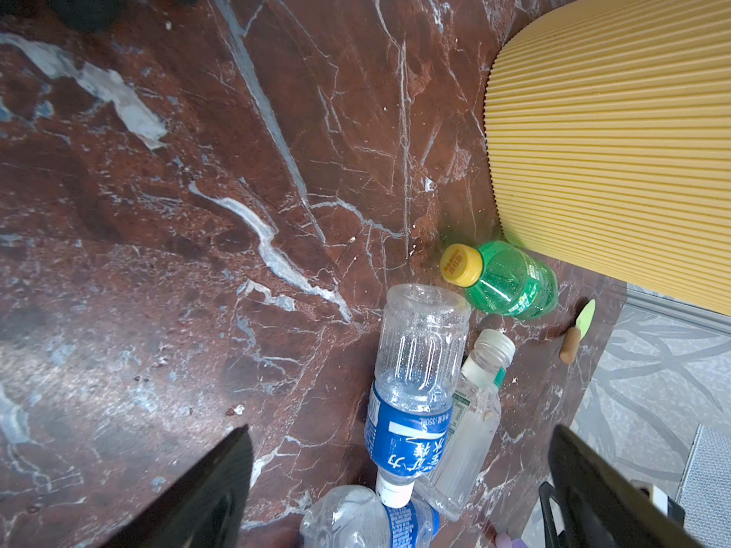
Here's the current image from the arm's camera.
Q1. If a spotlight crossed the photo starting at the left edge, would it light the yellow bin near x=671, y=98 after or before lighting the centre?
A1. after

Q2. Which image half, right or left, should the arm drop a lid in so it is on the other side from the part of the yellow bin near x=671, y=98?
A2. left

